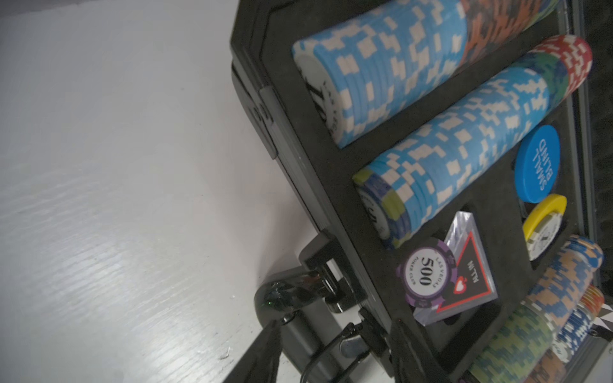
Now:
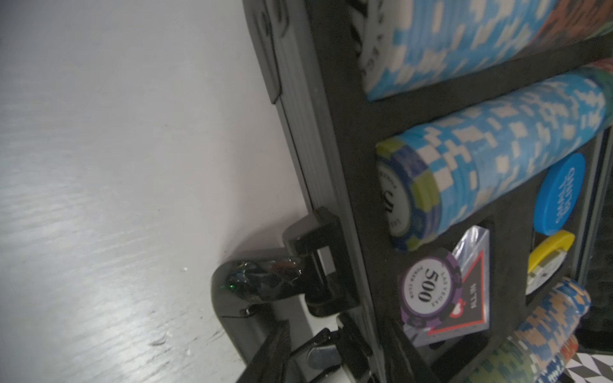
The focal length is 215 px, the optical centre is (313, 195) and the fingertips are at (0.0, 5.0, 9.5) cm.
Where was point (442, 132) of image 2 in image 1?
[399, 156]
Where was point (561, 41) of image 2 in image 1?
[494, 46]
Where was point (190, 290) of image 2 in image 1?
[239, 312]
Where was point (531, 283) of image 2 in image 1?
[532, 248]
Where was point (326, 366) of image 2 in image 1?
[357, 354]
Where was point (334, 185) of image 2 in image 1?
[326, 215]
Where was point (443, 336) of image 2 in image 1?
[453, 311]
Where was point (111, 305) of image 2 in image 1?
[188, 333]
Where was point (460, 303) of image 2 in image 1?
[462, 280]
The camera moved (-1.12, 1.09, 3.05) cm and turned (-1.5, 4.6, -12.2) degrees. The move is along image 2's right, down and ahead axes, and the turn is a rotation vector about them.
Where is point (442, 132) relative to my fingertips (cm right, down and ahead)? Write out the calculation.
In image 1: (399, 156)
Lens distortion: small
With the camera's turn undone = (399, 156) rotated by (1.5, -4.6, 12.2) degrees = (387, 168)
Shift in x = 387 - 442 = -55 px
Pixels from centre = 387 - 313 = 74 px
Depth = (focal length * move right - pixels from centre * move ahead) / shift = (215 * (-1.12) - 74 * 3.05) / (-55) = (-240.8 - 225.7) / (-55) = -466.5 / (-55) = 8.5 cm
Right of the camera ~ 5.1 cm
Down from the camera ~ -2.3 cm
Offset = (right, down, depth) - fingertips = (5.1, -2.3, 8.5) - (0.0, 5.0, 9.5) = (5.1, -7.3, -1.0) cm
Would the fingertips close on that exact spot? no
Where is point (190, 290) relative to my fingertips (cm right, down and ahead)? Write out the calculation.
In image 1: (239, 312)
Lens distortion: small
With the camera's turn undone = (239, 312) rotated by (1.5, -4.6, 12.2) degrees = (197, 288)
Shift in x = 197 - 190 = 7 px, too small to triangulate
Depth by eye ~ 11.8 cm
Right of the camera ~ -6.8 cm
Down from the camera ~ 4.9 cm
Offset = (right, down, depth) - fingertips = (-6.8, 4.9, 11.8) - (0.0, 5.0, 9.5) = (-6.8, -0.1, 2.3) cm
Would the fingertips close on that exact spot? no
